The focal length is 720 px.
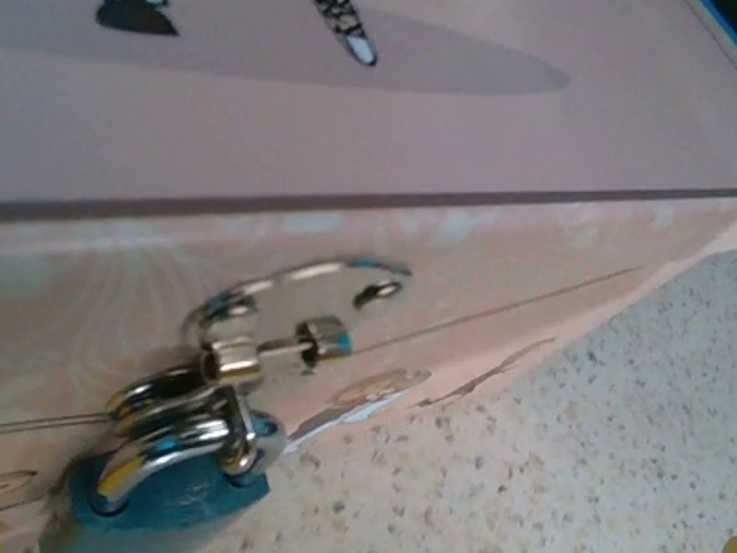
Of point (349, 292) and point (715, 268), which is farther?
point (715, 268)

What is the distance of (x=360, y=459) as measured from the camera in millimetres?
151

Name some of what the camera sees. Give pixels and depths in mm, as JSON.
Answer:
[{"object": "metal clasp", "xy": [304, 281], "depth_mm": 65}, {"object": "padlock", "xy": [155, 509], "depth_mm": 83}]

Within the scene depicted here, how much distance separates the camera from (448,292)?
0.086 meters

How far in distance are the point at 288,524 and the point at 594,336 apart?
0.129 meters

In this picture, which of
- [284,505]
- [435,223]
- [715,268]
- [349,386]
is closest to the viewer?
[435,223]

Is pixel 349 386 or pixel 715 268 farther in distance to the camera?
pixel 715 268

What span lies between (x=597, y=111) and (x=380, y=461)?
3.49 inches

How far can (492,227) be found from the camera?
0.237 feet

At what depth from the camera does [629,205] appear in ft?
0.288

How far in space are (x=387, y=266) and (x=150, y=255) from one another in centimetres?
2.6

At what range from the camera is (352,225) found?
6.0cm

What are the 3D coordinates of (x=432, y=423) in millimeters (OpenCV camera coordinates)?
(15, 35, 168)

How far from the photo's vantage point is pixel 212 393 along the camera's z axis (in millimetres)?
74

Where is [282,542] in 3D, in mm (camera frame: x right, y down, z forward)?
(-16, 49, 131)

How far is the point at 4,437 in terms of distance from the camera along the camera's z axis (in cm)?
6.8

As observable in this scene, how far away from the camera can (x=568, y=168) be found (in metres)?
0.084
